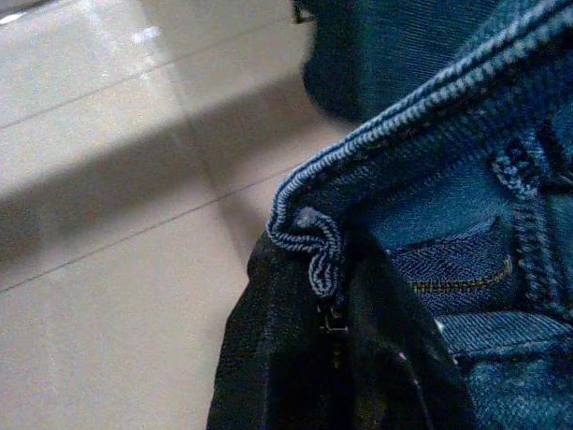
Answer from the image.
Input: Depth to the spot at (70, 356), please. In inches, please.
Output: 29.9in
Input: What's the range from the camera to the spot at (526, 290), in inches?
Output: 4.6in
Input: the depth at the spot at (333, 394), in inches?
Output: 2.7in
